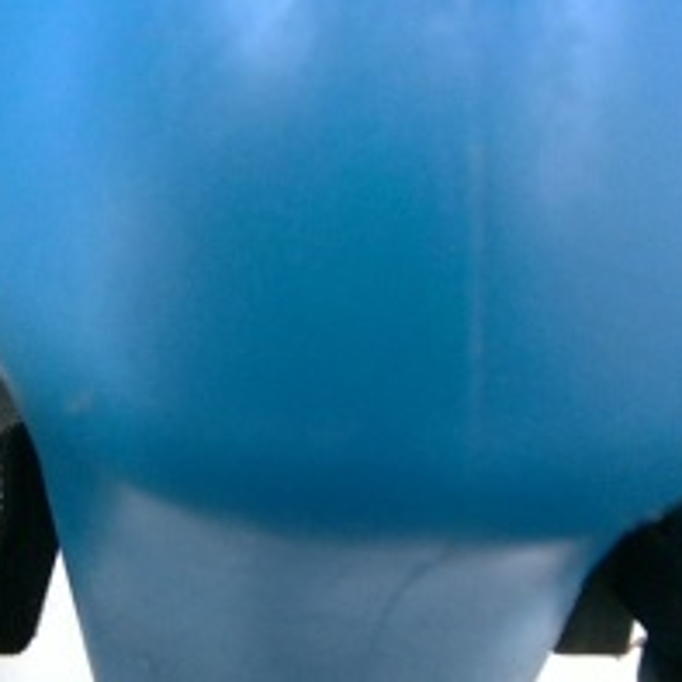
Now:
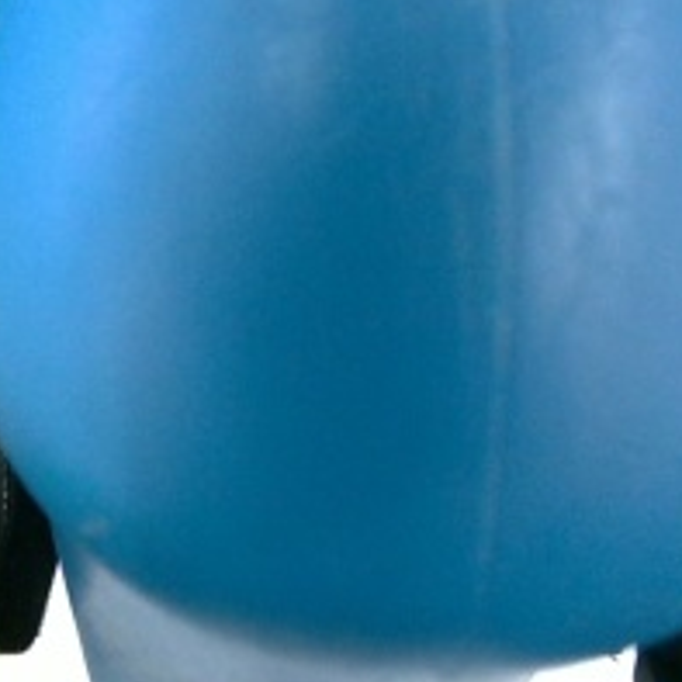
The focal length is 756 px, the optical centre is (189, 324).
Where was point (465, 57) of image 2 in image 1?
out of view
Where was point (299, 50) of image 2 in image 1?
out of view
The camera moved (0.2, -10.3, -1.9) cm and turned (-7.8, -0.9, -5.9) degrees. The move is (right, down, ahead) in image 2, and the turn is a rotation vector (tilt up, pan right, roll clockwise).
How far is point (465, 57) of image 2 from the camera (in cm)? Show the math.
Match in image 1: out of view, so can't triangulate
Estimated depth: about 4.6 cm
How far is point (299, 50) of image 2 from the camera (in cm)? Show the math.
Match in image 1: out of view, so can't triangulate
Estimated depth: about 4.6 cm
